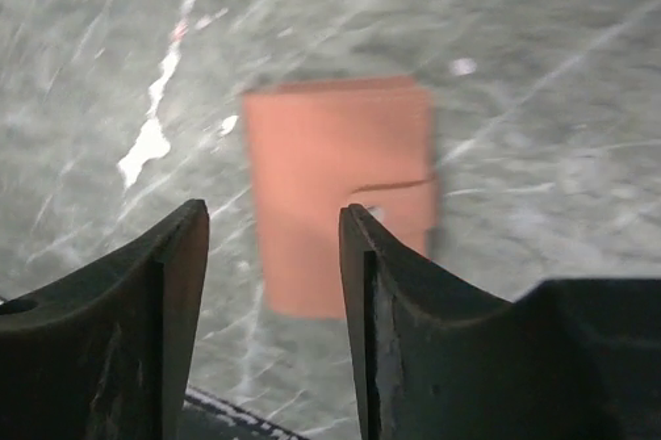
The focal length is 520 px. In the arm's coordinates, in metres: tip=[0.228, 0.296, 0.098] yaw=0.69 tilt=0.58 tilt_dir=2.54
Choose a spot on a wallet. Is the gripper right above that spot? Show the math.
Wallet: at (334, 145)
Going straight down, the gripper lands at: (316, 136)
Offset right in the picture ≈ 0.007 m
Offset up in the picture ≈ -0.004 m
Picture right, in the arm's axes = (cos(yaw), sin(yaw)) = (cos(0.69), sin(0.69)) = (0.771, 0.637)
Picture up, in the arm's axes = (-sin(yaw), cos(yaw)) = (-0.637, 0.771)
Move = offset right × picture right + offset up × picture up = 0.007 × (0.771, 0.637) + (-0.004) × (-0.637, 0.771) = (0.008, 0.001) m
New position = tip + move = (0.228, 0.296) + (0.008, 0.001) = (0.236, 0.297) m
Length of the move = √(0.008² + 0.001²) = 0.008 m
Lined up (within 0.02 m)? 0.008 < 0.02, so yes
